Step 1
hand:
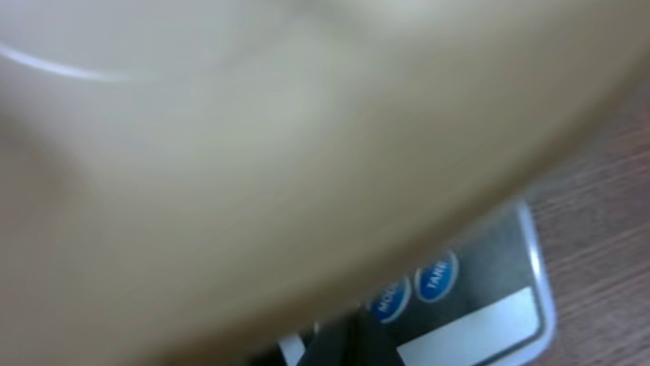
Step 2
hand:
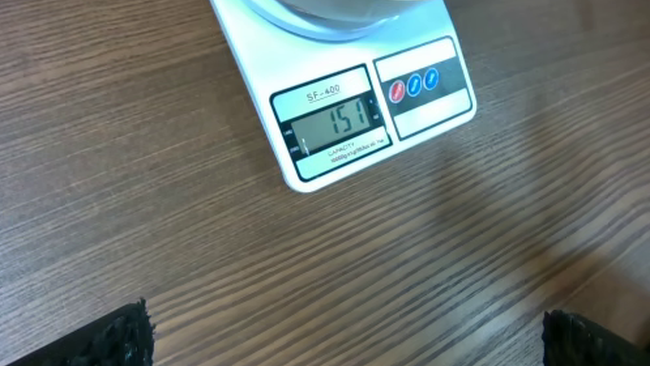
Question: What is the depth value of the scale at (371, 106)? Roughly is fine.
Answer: approximately 27 cm

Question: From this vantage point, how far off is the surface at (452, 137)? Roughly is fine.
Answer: approximately 31 cm

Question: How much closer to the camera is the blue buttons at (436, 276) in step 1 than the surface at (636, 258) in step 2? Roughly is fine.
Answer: 24 cm

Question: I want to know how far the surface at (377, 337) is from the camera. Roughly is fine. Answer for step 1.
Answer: approximately 8 cm

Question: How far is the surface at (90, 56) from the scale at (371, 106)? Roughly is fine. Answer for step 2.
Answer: approximately 16 cm

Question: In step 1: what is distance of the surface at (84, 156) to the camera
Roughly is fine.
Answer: approximately 9 cm

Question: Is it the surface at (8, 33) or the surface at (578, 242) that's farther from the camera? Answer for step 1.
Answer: the surface at (578, 242)

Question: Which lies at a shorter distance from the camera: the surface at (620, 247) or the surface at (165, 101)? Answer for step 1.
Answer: the surface at (165, 101)

